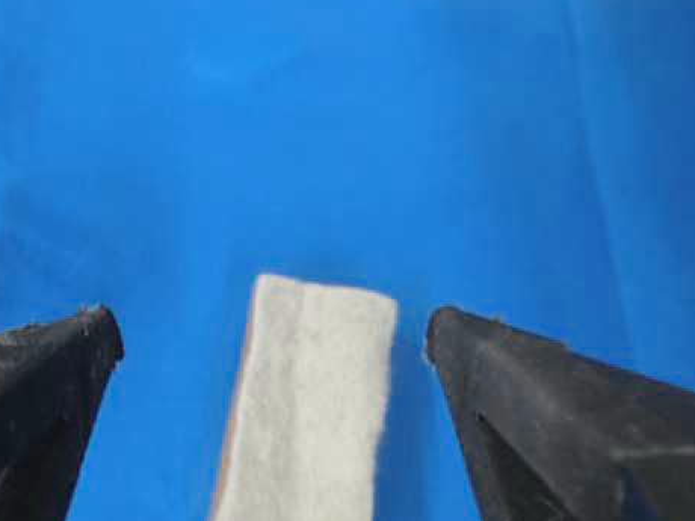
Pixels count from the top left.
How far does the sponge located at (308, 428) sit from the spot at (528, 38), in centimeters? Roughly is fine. About 24 cm.
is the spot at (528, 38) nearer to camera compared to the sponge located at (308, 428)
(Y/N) N
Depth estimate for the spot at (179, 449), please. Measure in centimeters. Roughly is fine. Roughly 37 cm from the viewpoint.
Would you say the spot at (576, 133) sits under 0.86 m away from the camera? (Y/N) Y
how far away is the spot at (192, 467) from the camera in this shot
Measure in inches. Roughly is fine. I'd say 14 in.
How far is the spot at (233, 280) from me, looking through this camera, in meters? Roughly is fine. The spot at (233, 280) sits about 0.41 m away.
